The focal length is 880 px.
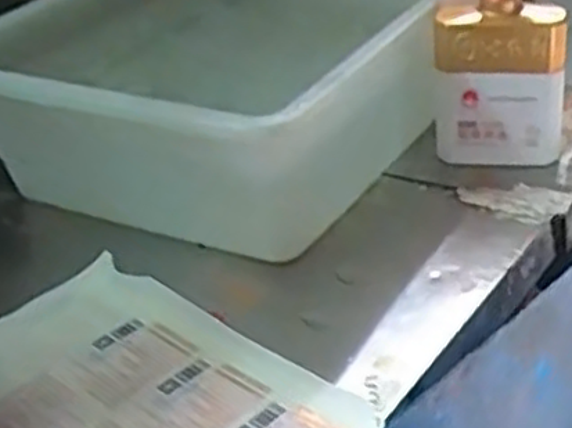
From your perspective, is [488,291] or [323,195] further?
[323,195]

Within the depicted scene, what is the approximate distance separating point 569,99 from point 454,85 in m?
0.205

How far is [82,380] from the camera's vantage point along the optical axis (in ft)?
1.989

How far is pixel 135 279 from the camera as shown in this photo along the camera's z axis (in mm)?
682

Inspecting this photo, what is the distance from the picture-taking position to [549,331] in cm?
60.3

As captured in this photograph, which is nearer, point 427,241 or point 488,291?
point 488,291

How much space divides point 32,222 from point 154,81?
165mm

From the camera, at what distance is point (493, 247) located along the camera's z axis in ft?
2.251

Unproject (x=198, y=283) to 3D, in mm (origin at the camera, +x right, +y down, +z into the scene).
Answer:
(-64, 53, 684)

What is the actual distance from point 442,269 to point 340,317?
8.7cm

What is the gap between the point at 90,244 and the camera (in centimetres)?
71.2

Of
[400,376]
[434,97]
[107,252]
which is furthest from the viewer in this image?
[434,97]

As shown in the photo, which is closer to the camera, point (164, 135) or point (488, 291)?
point (488, 291)

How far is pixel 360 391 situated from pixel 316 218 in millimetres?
206

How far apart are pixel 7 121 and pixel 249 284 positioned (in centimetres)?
21.6

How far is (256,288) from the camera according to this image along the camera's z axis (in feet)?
2.248

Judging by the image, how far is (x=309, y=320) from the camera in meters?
0.662

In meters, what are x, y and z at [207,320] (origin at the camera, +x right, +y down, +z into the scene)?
(-0.055, 0.077, 0.646)

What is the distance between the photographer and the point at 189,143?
70.4 centimetres

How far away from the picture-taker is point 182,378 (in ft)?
1.958

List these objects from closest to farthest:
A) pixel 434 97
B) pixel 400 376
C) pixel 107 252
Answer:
1. pixel 400 376
2. pixel 107 252
3. pixel 434 97

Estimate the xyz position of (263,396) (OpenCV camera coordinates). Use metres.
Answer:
(-0.014, 0.120, 0.584)

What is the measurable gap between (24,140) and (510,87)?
0.391 m
